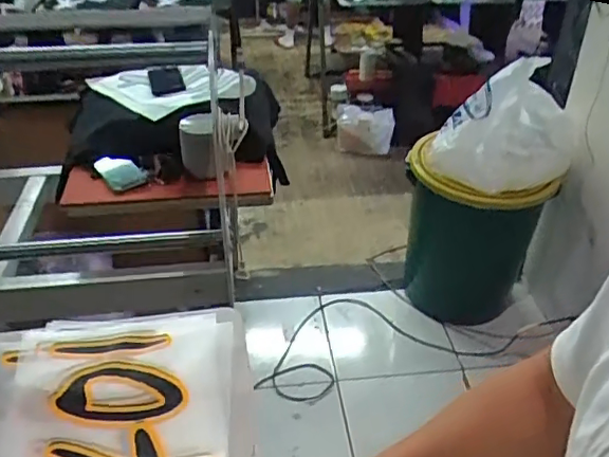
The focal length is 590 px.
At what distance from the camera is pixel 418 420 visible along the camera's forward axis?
169.6cm

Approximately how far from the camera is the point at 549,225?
5.672ft

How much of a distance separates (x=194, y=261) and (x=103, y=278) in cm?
15.8

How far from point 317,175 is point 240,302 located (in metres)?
0.880

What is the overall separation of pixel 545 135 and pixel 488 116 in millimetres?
187

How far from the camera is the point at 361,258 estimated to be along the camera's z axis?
245.8cm

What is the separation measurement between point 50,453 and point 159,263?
1.291 ft

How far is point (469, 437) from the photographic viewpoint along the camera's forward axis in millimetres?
485

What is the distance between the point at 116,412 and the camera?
2.485 feet

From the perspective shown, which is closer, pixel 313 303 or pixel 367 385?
pixel 367 385

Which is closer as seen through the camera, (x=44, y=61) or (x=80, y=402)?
(x=80, y=402)

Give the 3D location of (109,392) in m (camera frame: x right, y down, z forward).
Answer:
(-0.255, 0.215, 0.774)

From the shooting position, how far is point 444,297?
2048mm

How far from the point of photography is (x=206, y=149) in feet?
3.570

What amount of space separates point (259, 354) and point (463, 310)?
2.535ft

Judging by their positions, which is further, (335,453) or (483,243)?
(483,243)

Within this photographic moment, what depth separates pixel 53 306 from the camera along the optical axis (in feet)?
3.472

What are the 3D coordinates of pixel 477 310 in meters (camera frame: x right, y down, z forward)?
(0.615, 0.291, 2.105)

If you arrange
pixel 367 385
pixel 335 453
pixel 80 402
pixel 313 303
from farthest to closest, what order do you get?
pixel 313 303
pixel 367 385
pixel 335 453
pixel 80 402

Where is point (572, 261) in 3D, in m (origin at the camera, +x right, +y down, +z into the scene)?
(0.769, 0.096, 1.699)

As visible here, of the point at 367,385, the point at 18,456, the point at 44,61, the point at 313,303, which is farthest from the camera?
the point at 313,303

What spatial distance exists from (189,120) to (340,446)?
0.998m

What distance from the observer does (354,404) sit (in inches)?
66.67
